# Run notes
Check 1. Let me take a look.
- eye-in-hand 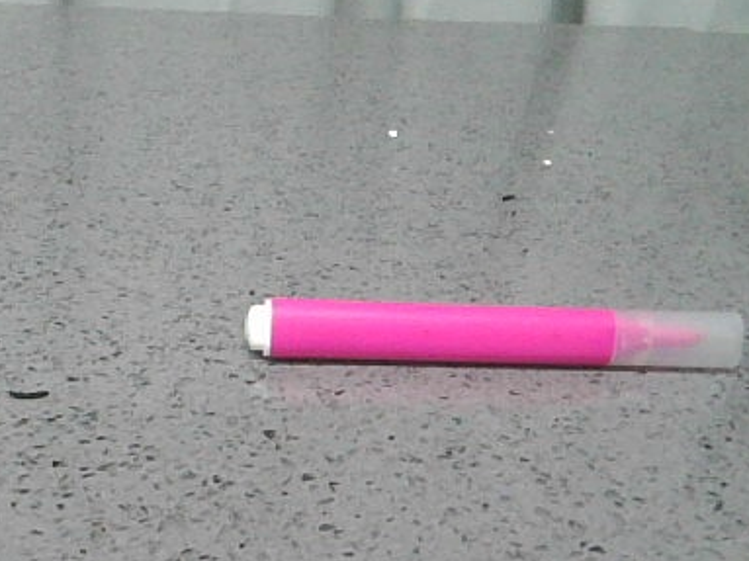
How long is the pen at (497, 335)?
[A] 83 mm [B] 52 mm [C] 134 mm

C

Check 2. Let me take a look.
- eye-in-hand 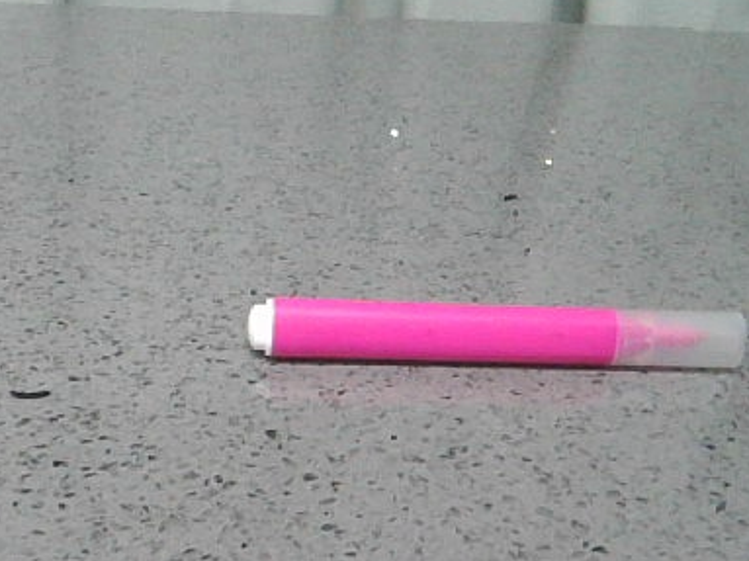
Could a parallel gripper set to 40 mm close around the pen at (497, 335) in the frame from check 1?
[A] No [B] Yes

B

